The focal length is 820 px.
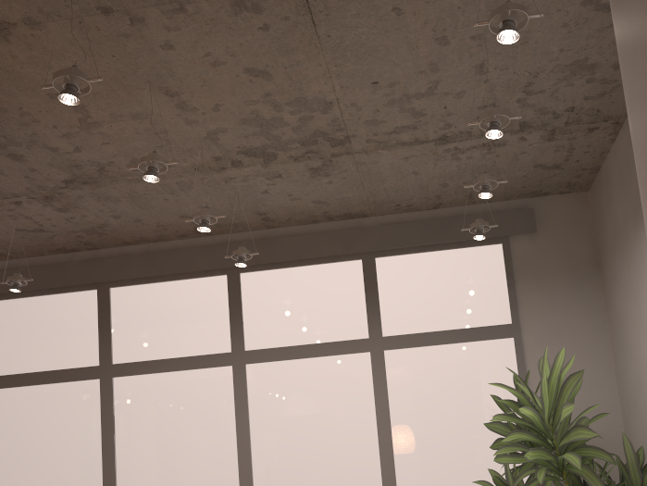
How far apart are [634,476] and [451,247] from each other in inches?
97.8

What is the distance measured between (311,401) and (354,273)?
983 mm

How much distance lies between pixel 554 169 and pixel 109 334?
3426mm

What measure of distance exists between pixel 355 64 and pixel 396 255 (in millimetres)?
2347

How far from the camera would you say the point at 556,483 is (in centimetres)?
518

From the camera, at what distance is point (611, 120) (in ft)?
15.5

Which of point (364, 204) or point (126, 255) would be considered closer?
point (364, 204)

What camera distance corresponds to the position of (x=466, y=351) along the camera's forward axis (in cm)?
573

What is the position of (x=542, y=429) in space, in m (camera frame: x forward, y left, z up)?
(4.00, -1.10, -0.93)

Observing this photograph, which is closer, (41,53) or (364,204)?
(41,53)

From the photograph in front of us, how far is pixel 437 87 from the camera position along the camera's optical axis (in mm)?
4149

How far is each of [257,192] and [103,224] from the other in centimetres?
120

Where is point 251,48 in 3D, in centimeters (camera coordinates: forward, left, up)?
(366, 31, 84)

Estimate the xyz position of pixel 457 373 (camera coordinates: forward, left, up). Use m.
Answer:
(5.70, -0.95, -0.92)

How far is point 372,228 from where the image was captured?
6027mm

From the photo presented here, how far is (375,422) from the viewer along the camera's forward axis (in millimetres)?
5692

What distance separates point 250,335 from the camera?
19.7ft

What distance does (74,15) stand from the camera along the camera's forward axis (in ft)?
10.9

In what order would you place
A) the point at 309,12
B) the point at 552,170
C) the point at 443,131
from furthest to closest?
the point at 552,170 > the point at 443,131 > the point at 309,12

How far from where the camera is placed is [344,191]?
5511mm

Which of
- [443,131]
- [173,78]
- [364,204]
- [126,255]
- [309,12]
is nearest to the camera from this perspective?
[309,12]

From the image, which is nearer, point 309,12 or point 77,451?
point 309,12

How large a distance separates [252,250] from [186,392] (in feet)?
3.79
